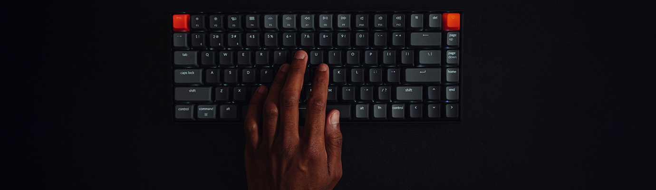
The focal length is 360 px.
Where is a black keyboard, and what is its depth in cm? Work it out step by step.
Pixel: (338, 41)
Edges: (172, 58), (460, 64)
Span in pixels = sqrt((460 - 172)^2 + (64 - 58)^2) = 288 px
Real span: about 30.7 cm
Distance from the camera = focal length * real span / span in pixels = 360 * 30.7 / 288 = 38.4 cm
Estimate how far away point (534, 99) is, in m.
0.41
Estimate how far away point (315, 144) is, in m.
0.37
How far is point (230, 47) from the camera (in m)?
0.39
